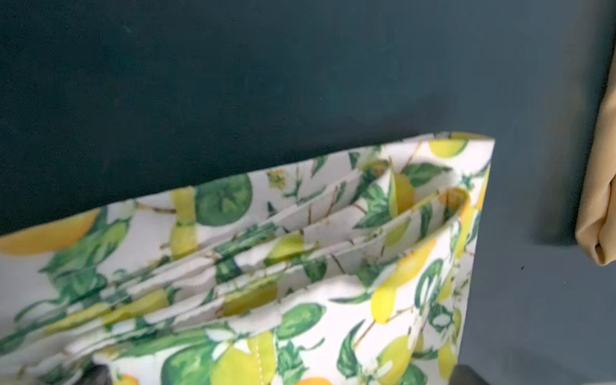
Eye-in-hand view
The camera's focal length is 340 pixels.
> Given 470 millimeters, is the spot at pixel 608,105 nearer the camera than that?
yep
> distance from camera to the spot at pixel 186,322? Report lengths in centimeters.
10.0 centimeters
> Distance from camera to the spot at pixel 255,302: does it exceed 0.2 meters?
nope
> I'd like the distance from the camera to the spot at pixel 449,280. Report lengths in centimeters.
16.4 centimeters
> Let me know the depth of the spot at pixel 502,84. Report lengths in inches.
7.4 inches
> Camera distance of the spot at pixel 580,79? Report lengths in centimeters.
23.7 centimeters
